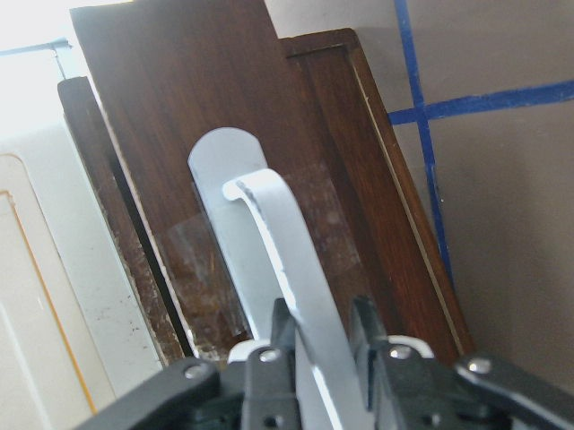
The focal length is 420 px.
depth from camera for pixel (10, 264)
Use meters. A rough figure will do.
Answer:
It's about 0.22m away.
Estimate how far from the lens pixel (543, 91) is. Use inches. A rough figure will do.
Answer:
Depth: 8in.
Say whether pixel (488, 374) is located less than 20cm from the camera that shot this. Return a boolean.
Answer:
True
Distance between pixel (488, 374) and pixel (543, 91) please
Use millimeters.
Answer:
Around 169mm.
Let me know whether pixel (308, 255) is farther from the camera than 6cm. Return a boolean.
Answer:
True
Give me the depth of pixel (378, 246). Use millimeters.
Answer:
Its depth is about 294mm.
